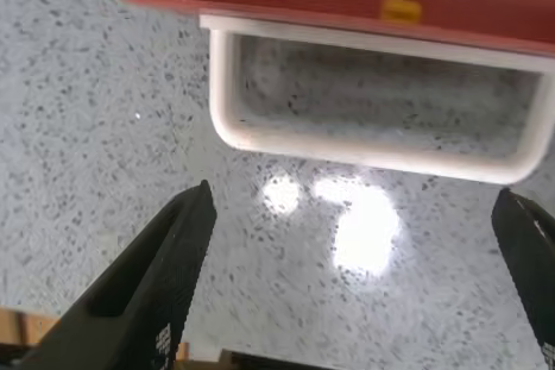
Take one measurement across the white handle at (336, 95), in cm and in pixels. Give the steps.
Real span ≈ 14.9 cm
Endpoints: (210, 79), (554, 124)
Span in pixels = √((554 - 210)² + (124 - 79)²) = 347 px
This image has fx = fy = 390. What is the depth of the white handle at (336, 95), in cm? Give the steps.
Depth = focal length × real span / span in pixels = 390 × 14.9 / 347 = 16.7 cm
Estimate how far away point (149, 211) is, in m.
0.231
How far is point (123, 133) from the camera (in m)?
0.215
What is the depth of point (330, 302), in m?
0.248
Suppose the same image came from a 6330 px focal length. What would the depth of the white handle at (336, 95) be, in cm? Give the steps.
Depth = focal length × real span / span in pixels = 6330 × 14.9 / 347 = 271.8 cm
